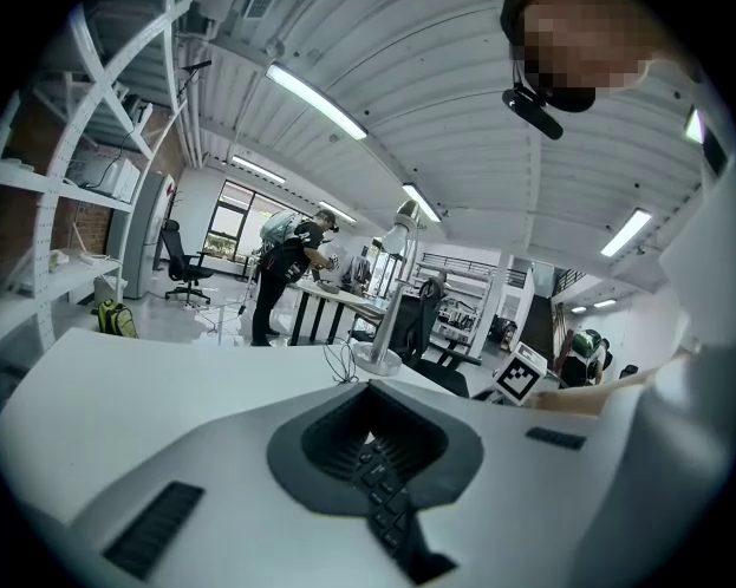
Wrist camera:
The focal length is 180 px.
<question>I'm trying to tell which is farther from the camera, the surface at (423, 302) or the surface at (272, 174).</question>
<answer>The surface at (272, 174)</answer>
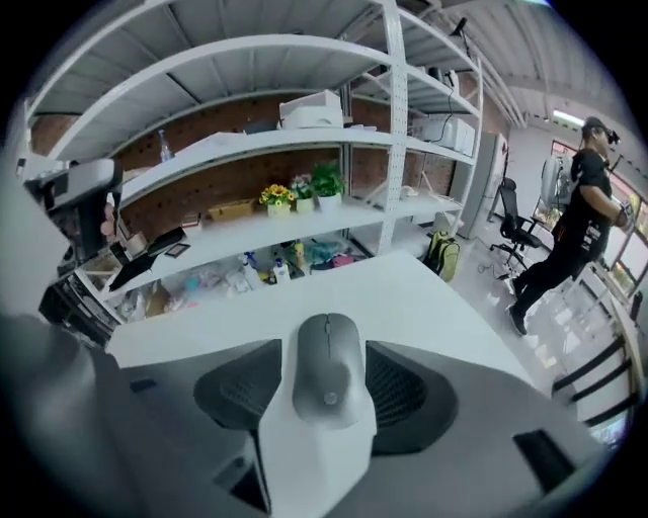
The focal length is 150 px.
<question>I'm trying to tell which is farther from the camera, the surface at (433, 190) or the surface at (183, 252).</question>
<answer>The surface at (433, 190)</answer>
